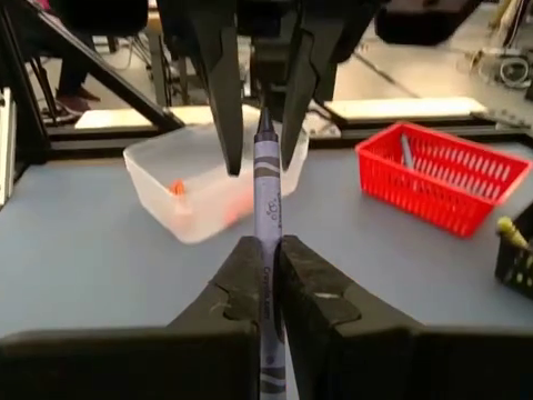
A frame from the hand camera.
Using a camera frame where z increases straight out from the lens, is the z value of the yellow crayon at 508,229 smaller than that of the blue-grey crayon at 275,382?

no

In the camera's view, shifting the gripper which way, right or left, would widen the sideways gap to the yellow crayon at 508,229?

left

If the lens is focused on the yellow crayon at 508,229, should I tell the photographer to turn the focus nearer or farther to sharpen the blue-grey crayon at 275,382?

nearer

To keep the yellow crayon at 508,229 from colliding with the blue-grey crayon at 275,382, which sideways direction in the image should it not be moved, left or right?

left

